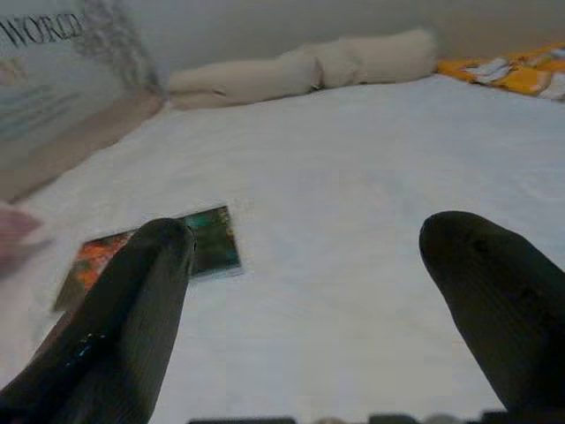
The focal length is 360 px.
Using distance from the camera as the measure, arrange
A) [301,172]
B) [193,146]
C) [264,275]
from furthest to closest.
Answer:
[193,146], [301,172], [264,275]

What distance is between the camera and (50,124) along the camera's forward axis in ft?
2.723

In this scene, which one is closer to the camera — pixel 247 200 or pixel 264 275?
pixel 264 275

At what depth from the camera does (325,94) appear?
1022 millimetres

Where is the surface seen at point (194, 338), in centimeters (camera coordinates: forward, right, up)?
(32.3, -7.9, -11.5)

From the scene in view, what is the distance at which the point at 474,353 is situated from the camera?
84mm

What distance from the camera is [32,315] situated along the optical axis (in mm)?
379

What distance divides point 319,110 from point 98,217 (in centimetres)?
56.6

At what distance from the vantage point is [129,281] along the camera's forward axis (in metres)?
0.067

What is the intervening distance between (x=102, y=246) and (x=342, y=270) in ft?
1.040

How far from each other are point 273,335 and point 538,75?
0.865m

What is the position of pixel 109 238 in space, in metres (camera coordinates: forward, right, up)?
(0.493, -0.238, -0.038)

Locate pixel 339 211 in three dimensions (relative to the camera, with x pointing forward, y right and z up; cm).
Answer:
(48.0, 7.6, -0.2)

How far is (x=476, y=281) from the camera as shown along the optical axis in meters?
0.079

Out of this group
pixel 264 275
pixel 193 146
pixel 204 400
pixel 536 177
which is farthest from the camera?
pixel 193 146

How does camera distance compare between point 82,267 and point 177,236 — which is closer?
point 177,236

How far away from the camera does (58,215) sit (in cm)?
59.6

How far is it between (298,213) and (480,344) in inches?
16.14

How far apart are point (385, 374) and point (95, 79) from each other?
41.66 inches

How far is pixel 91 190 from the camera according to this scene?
0.675 metres

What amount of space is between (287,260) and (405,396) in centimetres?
18.6

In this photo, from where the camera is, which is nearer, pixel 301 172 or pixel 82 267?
pixel 82 267

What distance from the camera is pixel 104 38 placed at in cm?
107.2
